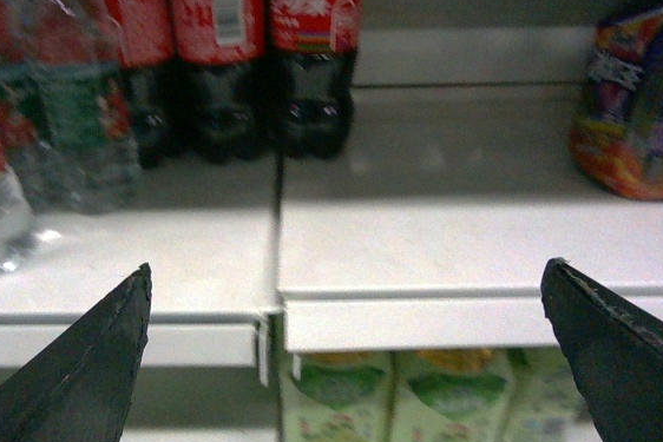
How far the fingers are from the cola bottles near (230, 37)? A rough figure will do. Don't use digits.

thirty-two centimetres

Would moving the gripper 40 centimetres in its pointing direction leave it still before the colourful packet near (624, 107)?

no

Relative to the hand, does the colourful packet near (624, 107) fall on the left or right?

right

